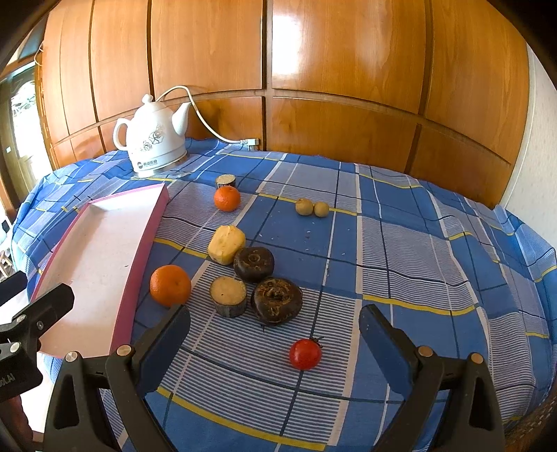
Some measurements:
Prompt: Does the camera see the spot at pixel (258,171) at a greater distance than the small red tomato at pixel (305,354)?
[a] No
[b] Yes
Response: [b]

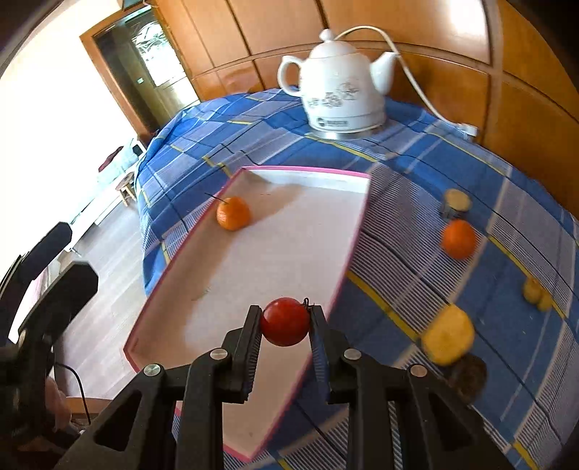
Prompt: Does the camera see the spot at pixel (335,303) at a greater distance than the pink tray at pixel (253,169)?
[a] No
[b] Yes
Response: [a]

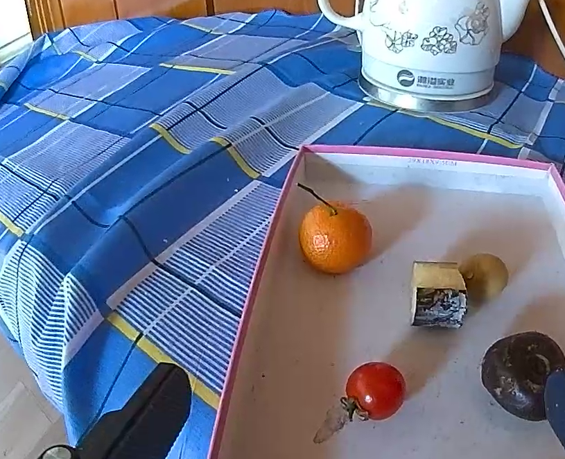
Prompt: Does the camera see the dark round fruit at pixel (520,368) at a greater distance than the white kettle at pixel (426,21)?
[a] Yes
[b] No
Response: [b]

